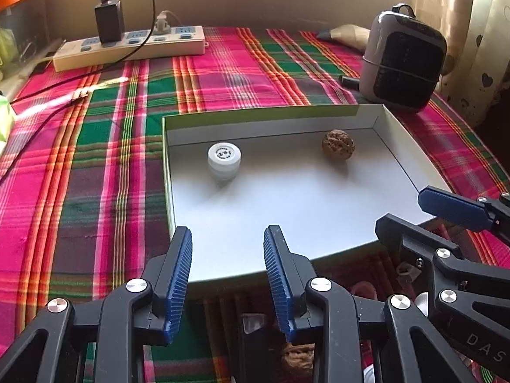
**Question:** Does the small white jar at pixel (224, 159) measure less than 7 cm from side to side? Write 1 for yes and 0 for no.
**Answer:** 1

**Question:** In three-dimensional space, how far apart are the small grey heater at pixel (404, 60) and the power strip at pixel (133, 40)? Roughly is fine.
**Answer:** 38 cm.

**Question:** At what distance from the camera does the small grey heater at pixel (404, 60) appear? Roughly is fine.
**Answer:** 27 cm.

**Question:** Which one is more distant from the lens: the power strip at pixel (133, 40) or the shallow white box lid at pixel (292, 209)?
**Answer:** The power strip.

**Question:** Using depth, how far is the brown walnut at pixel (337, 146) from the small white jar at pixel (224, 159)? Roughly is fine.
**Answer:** 10 cm.

